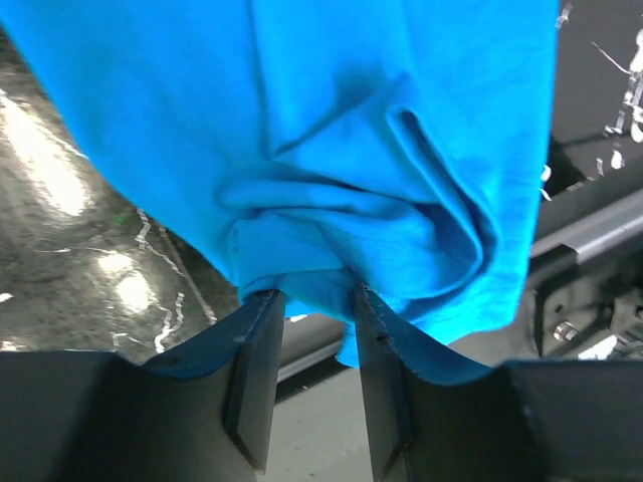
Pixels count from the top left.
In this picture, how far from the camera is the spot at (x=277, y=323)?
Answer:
14.0 centimetres
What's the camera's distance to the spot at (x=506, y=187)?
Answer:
17.6 centimetres
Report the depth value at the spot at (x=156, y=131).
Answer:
12.3 centimetres
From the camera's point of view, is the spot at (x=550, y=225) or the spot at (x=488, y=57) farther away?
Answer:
the spot at (x=550, y=225)
